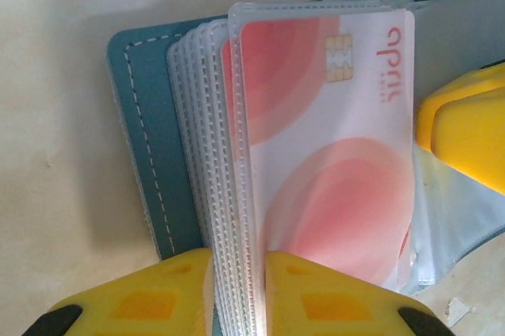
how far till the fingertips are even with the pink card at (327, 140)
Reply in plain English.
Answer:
The remaining forward travel before the fingers are even with the pink card at (327, 140) is 1.4 cm.
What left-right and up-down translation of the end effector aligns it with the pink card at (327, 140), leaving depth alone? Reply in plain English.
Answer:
The sideways and vertical offset from the gripper's axis to the pink card at (327, 140) is 2.2 cm to the right and 2.9 cm up.
